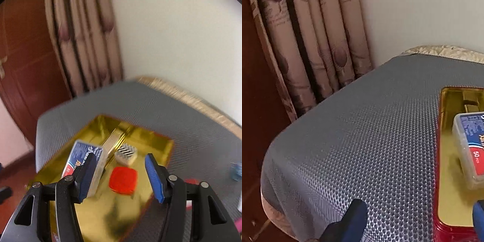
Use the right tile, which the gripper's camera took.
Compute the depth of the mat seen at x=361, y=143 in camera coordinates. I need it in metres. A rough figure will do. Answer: about 0.33 metres
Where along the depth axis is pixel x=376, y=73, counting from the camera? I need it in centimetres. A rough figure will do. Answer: about 56 centimetres
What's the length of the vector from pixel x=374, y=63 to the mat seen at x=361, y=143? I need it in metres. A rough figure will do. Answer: about 0.68 metres
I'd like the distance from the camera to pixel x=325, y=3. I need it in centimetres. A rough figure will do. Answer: about 71 centimetres
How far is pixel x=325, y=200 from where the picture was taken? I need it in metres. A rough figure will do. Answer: about 0.27 metres
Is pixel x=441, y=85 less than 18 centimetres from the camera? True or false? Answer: false
